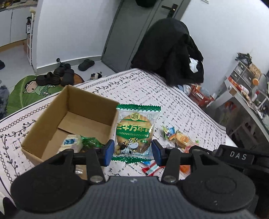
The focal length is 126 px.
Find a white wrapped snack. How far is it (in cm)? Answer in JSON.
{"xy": [71, 143], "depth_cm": 23.4}
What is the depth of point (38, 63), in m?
0.911
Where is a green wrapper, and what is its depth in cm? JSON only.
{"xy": [91, 141], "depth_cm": 26.1}
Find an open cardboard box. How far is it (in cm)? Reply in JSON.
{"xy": [50, 128], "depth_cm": 24.9}
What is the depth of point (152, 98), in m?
0.532
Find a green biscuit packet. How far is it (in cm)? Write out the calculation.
Location: (134, 133)
Opposite edges: (116, 128), (153, 130)
Size in the image = sqrt((153 - 116)^2 + (130 - 128)^2) = 37 px
True size ≈ 4.5 cm
Depth = focal length * true size / size in the image = 126 * 4.5 / 37 = 15.3 cm
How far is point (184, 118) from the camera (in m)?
0.519
